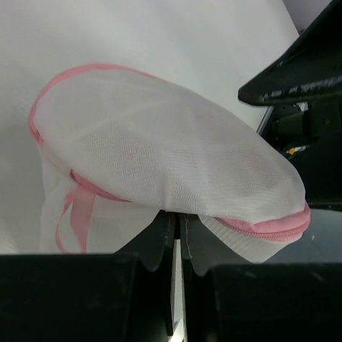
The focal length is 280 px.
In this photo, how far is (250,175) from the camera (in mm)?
136

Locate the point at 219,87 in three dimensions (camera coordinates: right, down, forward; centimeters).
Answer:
(7.7, -13.1, 43.5)

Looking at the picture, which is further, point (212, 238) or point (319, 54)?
point (319, 54)

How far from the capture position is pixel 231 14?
1.530 feet

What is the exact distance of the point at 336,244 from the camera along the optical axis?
66.4 centimetres

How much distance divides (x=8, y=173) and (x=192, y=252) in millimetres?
228

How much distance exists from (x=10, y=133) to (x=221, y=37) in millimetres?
348

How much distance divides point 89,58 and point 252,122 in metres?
0.295

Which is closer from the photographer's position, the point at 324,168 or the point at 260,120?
the point at 324,168

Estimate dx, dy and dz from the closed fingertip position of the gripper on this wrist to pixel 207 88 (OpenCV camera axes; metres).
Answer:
(0.051, -0.143, 0.268)

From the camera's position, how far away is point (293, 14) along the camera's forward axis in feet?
2.065

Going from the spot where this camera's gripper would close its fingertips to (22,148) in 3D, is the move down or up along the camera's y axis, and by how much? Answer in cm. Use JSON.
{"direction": "up", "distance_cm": 4.0}

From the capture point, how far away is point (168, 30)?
37.5cm

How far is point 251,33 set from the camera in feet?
1.637

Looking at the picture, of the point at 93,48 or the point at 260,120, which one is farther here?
the point at 260,120

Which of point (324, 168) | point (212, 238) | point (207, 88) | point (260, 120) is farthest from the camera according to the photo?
point (260, 120)

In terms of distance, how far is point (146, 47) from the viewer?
35.1cm

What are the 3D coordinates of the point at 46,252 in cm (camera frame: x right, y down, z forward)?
(-11.6, 7.6, 26.1)

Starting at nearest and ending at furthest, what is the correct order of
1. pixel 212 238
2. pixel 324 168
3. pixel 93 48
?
1. pixel 212 238
2. pixel 324 168
3. pixel 93 48

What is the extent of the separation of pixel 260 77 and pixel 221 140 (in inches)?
1.43

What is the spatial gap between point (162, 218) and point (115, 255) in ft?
0.262

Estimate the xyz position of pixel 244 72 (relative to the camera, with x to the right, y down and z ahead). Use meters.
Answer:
(0.126, -0.169, 0.478)

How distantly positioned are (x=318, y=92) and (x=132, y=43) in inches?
11.06

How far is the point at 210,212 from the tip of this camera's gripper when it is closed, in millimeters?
32

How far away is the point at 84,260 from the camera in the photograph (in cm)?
3.5

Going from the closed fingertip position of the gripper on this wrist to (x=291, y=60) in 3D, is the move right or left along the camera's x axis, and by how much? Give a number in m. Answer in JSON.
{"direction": "right", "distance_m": 0.053}

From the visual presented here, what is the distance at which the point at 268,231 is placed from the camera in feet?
0.424
